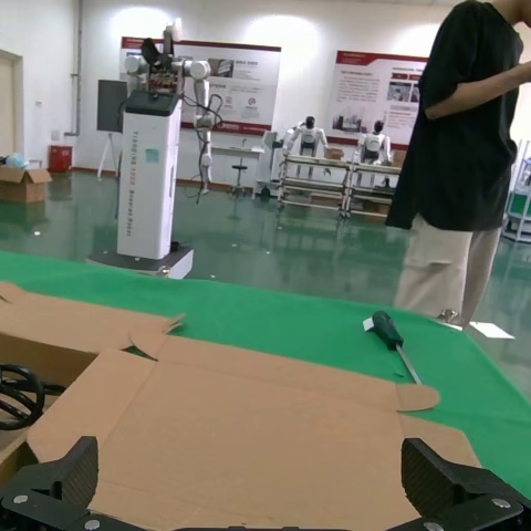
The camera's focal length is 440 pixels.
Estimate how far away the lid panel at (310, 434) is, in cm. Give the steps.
True size ≈ 34.5 cm
Endpoints: (29, 434), (462, 434)
Size in the image = 462 - 29 = 433 px
Depth = focal length × true size / size in the image = 440 × 34.5 / 433 = 35.1 cm
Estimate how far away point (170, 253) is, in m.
2.721
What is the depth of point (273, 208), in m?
5.899
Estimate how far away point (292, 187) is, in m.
5.925
